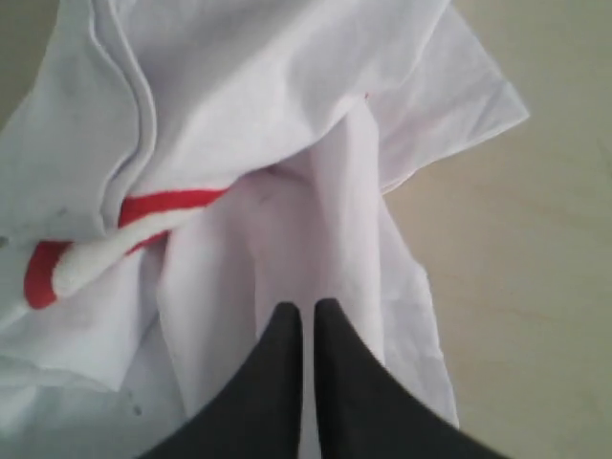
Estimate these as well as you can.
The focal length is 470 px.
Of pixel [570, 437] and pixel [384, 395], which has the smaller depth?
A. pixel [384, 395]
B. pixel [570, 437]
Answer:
A. pixel [384, 395]
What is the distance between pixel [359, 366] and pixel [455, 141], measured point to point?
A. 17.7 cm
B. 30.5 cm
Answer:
A. 17.7 cm
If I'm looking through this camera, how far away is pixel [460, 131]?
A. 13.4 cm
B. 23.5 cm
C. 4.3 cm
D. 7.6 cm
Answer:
B. 23.5 cm
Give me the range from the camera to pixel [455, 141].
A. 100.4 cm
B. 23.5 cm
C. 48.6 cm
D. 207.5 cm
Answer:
B. 23.5 cm
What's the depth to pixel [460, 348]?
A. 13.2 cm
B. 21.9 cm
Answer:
B. 21.9 cm
